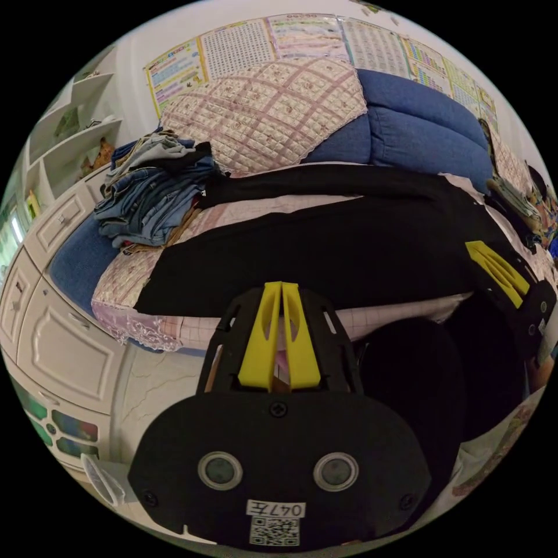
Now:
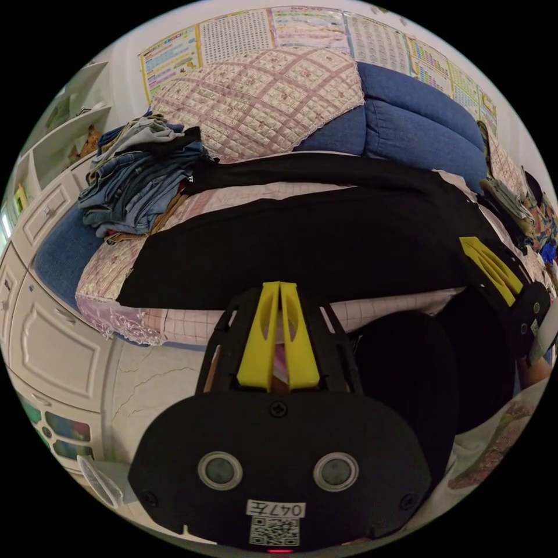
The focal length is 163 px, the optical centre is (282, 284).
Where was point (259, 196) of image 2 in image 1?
[269, 209]
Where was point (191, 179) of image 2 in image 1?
[204, 194]
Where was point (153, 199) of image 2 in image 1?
[168, 212]
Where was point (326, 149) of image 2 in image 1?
[333, 160]
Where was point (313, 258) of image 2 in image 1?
[320, 269]
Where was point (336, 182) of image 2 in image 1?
[343, 193]
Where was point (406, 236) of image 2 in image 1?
[412, 243]
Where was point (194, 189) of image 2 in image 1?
[207, 203]
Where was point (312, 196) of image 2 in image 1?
[320, 208]
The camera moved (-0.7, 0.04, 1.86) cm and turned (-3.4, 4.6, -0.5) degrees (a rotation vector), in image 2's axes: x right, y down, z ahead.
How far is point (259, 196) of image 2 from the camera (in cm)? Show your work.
Same point in image 1: (269, 209)
Lens distortion: too large to triangulate
Depth by eye: about 47.0 cm
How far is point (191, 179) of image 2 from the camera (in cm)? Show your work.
Same point in image 1: (204, 194)
Lens distortion: too large to triangulate
Depth by eye: about 59.7 cm
